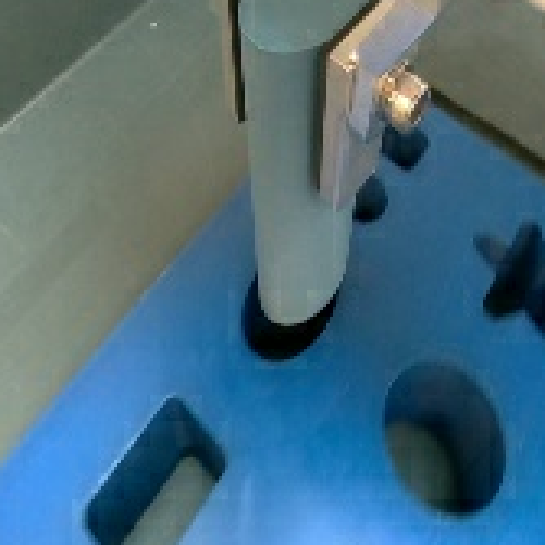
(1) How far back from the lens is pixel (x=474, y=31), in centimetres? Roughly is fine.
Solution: 30 cm
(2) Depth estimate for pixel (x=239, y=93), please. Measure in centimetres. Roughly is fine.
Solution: 14 cm
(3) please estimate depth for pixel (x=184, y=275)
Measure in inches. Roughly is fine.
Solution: 8 in
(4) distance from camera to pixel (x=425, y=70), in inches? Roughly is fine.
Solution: 12 in
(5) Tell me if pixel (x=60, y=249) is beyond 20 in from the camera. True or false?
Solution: false
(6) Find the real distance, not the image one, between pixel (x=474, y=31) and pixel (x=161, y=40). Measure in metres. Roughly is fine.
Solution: 0.20 m
